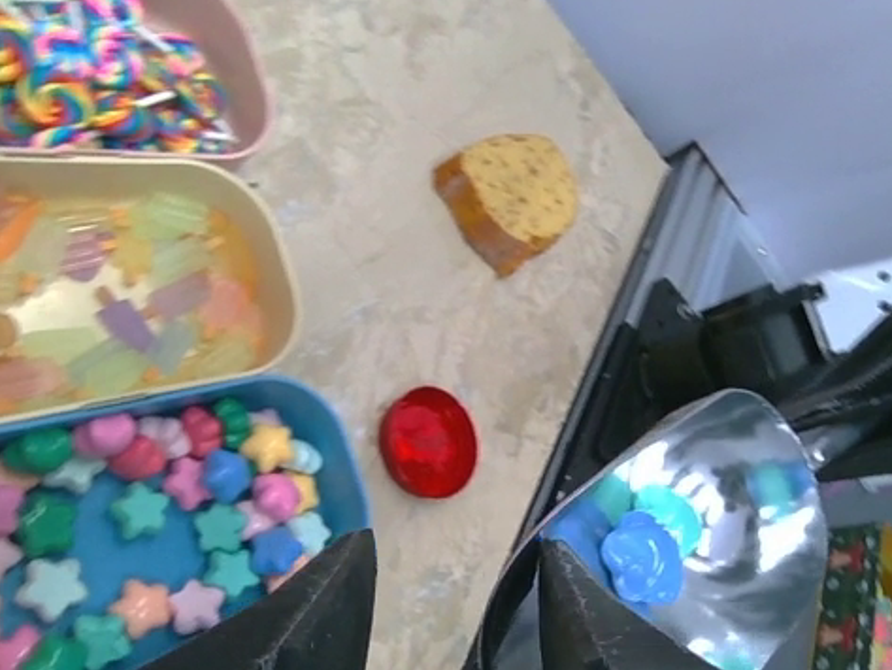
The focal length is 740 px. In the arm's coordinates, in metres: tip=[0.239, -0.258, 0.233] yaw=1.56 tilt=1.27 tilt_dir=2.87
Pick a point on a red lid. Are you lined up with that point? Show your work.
Red lid: pixel (427, 431)
Where the gripper would land if lowered straight down: (153, 615)
Offset right in the picture ≈ 0.145 m
Offset up in the picture ≈ 0.116 m
Picture right, in the arm's axes = (cos(yaw), sin(yaw)) = (cos(1.56), sin(1.56)) = (0.011, 1.000)
Picture up, in the arm's axes = (-sin(yaw), cos(yaw)) = (-1.000, 0.011)
Move = offset right × picture right + offset up × picture up = 0.145 × (0.011, 1.000) + 0.116 × (-1.000, 0.011) = (-0.114, 0.146) m
Target = tip + move = (0.239, -0.258) + (-0.114, 0.146) = (0.125, -0.112) m
Length of the move = √((-0.114)² + 0.146²) = 0.185 m
Lined up (within 0.02 m)? 0.185 ≥ 0.02, so no
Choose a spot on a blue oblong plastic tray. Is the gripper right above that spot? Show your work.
Blue oblong plastic tray: pixel (166, 557)
Where the gripper would land if lowered straight down: (153, 615)
Offset right in the picture ≈ 0.005 m
Offset up in the picture ≈ 0.025 m
Picture right, in the arm's axes = (cos(yaw), sin(yaw)) = (cos(1.56), sin(1.56)) = (0.011, 1.000)
Picture up, in the arm's axes = (-sin(yaw), cos(yaw)) = (-1.000, 0.011)
Move = offset right × picture right + offset up × picture up = 0.005 × (0.011, 1.000) + 0.025 × (-1.000, 0.011) = (-0.025, 0.005) m
Target = tip + move = (0.239, -0.258) + (-0.025, 0.005) = (0.214, -0.253) m
Length of the move = √((-0.025)² + 0.005²) = 0.025 m
Lined up (within 0.02 m)? 0.025 ≥ 0.02, so no
